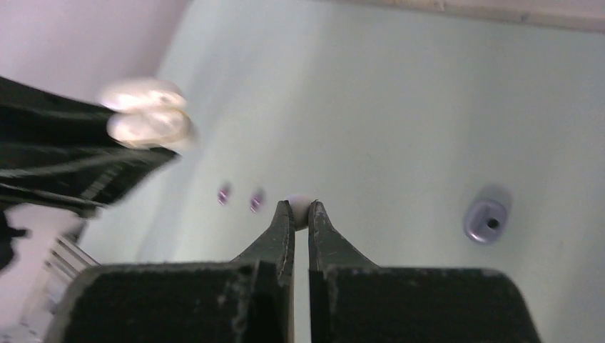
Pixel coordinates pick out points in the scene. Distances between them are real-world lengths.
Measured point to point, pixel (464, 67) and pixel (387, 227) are 11 inches apart.
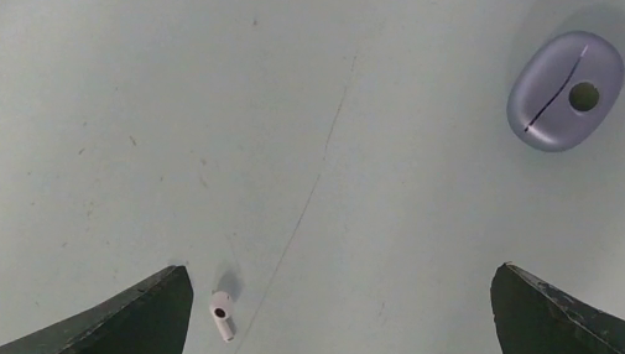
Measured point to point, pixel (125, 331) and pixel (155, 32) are 11 inches apart.
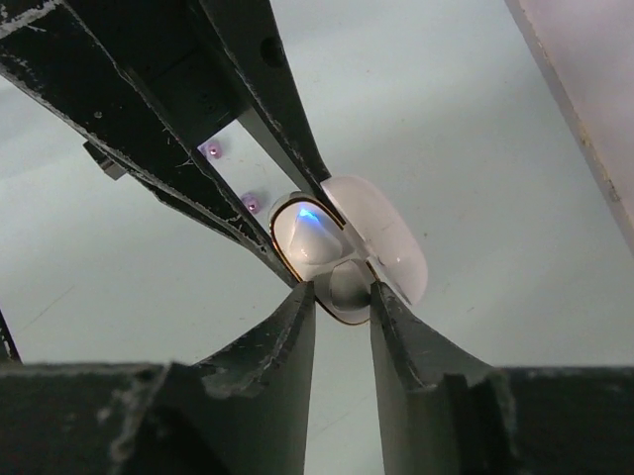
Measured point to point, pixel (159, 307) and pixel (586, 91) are 23 inches apart.
